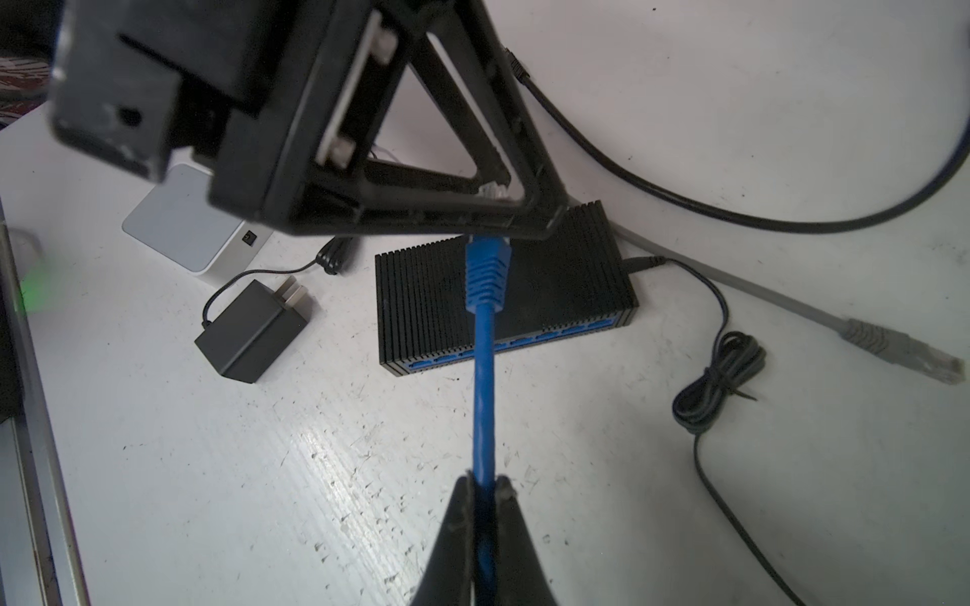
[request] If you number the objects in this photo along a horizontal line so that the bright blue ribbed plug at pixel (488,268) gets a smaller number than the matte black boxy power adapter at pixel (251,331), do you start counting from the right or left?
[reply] right
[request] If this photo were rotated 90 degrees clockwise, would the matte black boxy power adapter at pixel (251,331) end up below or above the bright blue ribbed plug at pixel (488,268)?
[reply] above
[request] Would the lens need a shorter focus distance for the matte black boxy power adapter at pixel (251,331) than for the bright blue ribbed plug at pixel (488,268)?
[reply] no
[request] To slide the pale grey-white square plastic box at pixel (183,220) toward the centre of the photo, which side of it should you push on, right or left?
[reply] left
